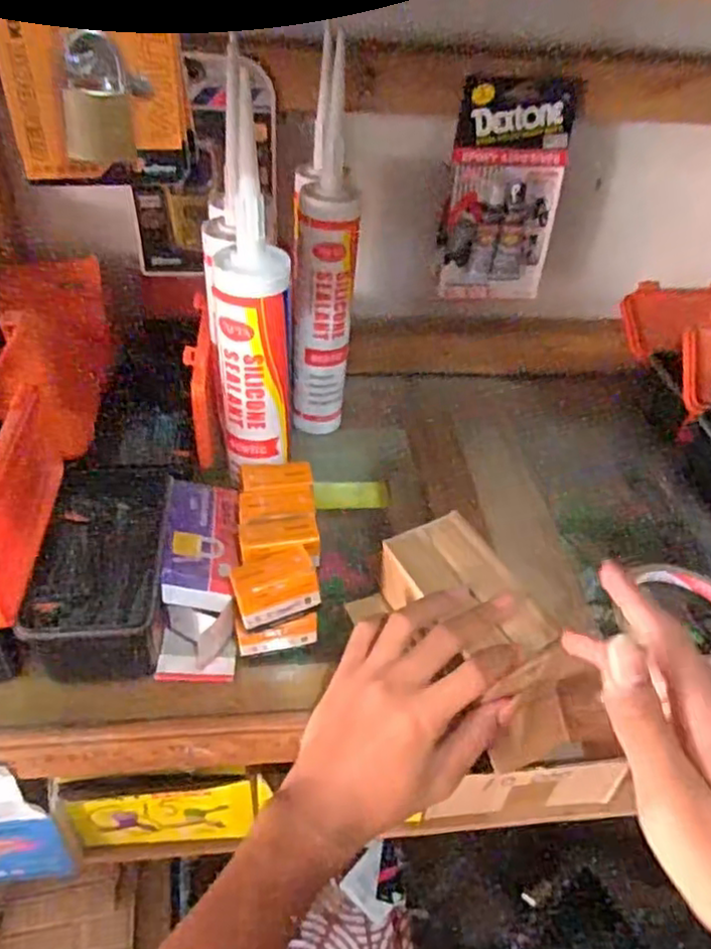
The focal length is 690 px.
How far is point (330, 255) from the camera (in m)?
0.549
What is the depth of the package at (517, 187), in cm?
59.6
